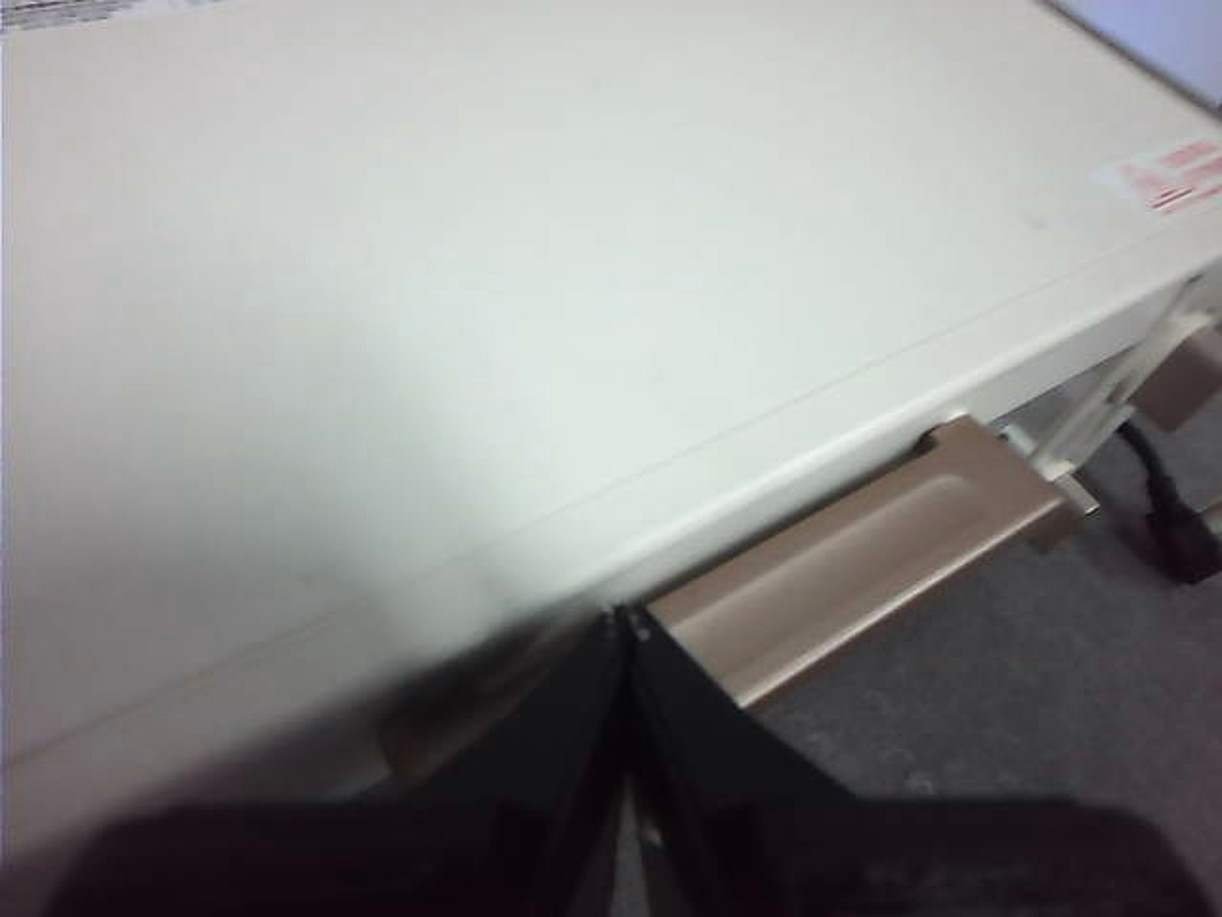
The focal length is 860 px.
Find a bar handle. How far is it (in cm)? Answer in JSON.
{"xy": [850, 560], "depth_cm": 17.1}
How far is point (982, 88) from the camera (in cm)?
26.1
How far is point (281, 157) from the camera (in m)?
0.21
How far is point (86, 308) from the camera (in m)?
0.17
